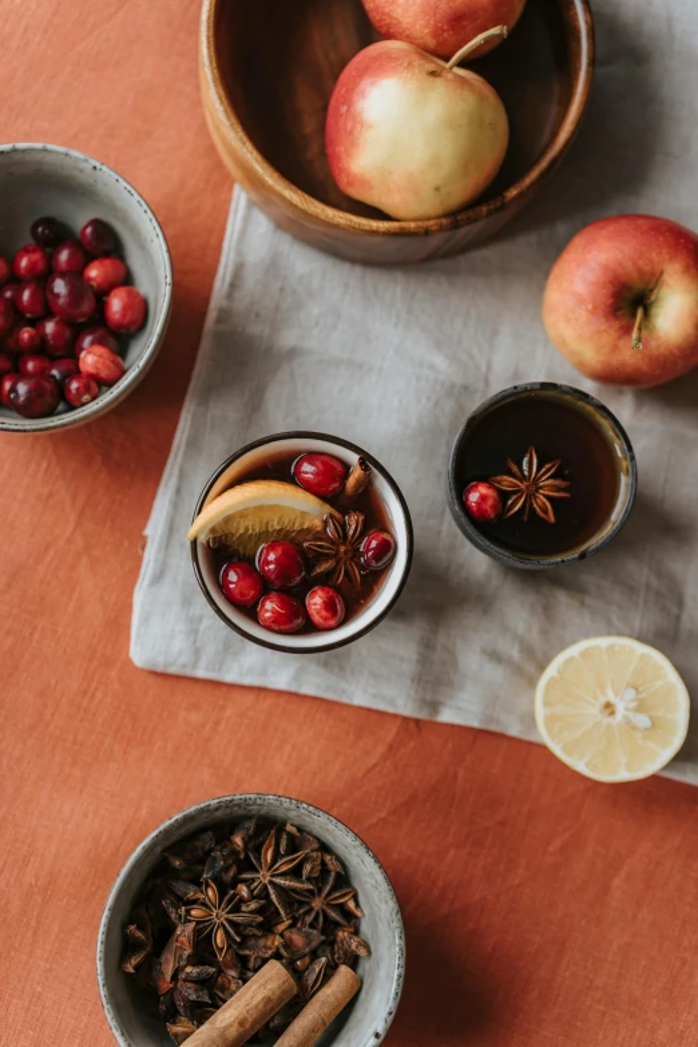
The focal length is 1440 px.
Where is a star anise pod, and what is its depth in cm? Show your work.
Position in the image: (274, 875)
Edges: (266, 837), (288, 915)
Apparent span = √((288 − 266)² + (915 − 837)²) = 81 px
True span ≈ 3.1 cm
Depth = focal length × true span ÷ apparent span = 1440 × 3.1 ÷ 81 = 55.1 cm
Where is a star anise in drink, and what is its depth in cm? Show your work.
Position in the image: (531, 487)
Edges: (492, 476), (568, 496)
Apparent span = √((568 − 492)² + (496 − 476)²) = 79 px
True span ≈ 3.1 cm
Depth = focal length × true span ÷ apparent span = 1440 × 3.1 ÷ 79 = 56.5 cm
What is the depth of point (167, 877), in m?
0.547
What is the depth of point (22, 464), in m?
0.589
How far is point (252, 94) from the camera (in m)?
0.577
